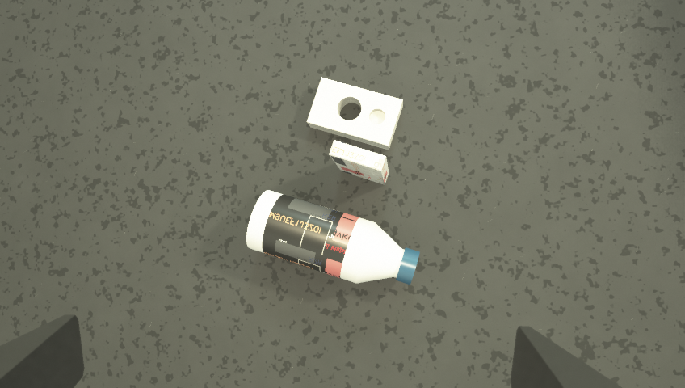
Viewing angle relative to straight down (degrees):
10
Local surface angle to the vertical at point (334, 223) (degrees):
55
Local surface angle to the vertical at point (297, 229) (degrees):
85
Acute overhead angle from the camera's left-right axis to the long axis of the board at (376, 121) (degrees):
18
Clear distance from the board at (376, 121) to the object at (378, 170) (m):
0.02
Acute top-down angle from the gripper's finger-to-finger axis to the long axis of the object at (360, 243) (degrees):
16
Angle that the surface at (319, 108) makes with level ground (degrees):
0
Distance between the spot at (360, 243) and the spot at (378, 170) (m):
0.06
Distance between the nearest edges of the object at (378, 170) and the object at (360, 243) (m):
0.04
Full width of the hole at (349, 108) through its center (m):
0.02
